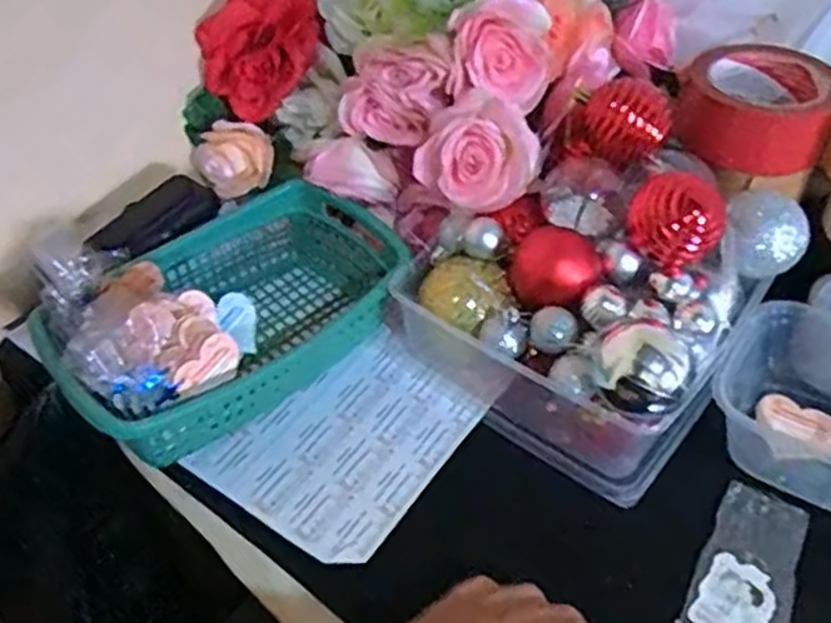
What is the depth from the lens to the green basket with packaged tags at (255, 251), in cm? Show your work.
Edges: (69, 403), (398, 236)
Real size parallel to the image plane: about 26.6 cm
Size in pixels = sqrt((398 - 69)^2 + (403 - 236)^2) = 369 px
Focal length: about 800 px
Distance from the camera = focal length * real size / size in pixels = 800 * 26.6 / 369 = 57.7 cm
